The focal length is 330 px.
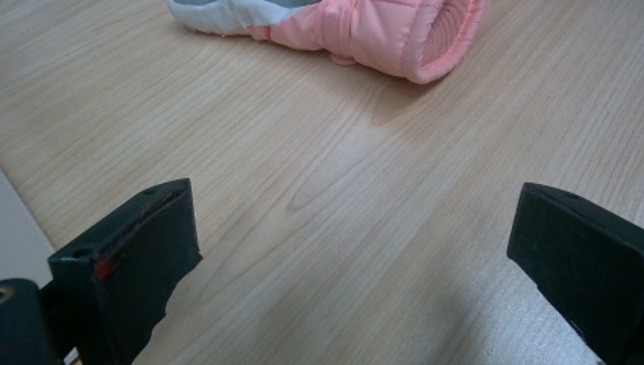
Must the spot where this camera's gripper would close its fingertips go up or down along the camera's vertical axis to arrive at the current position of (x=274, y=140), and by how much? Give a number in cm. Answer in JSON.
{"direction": "up", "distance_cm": 2.8}

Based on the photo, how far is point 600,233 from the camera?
65 mm

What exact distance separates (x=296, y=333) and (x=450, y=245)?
6.5cm

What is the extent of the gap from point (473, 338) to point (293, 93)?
0.460 feet

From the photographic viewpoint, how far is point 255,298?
0.402 ft

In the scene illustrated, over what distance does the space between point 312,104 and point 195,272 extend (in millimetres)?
100

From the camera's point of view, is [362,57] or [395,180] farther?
[362,57]

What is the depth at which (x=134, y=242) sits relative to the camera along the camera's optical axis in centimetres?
6.4

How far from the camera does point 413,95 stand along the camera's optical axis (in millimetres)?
170

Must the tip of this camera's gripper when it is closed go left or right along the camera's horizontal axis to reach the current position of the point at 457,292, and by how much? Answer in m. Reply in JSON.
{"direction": "right", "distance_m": 0.038}

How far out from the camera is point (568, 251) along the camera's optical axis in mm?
73

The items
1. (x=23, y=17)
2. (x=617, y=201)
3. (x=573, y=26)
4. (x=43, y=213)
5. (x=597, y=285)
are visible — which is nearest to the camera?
(x=597, y=285)

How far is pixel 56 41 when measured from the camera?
24.3cm

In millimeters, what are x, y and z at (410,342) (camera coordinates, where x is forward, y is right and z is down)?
(108, 29, 53)

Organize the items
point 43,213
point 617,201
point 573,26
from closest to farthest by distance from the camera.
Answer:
point 617,201
point 43,213
point 573,26

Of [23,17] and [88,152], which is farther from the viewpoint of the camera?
[23,17]

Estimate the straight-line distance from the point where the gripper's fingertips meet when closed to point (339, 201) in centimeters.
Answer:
2.7

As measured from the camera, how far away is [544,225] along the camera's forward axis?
3.11 inches

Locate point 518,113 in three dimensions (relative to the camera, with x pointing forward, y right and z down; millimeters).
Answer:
(155, 93, -33)

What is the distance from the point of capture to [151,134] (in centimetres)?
17.7

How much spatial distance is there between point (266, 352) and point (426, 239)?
0.071 m

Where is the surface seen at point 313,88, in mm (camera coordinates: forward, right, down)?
(181, -5, -52)

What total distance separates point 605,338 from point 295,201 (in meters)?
0.106

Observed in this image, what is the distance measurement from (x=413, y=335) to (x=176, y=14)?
23.5cm

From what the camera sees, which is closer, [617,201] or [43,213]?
[617,201]

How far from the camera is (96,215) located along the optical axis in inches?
5.96

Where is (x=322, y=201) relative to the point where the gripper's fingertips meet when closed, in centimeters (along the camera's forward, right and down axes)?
(2.8, -0.9, 0.1)
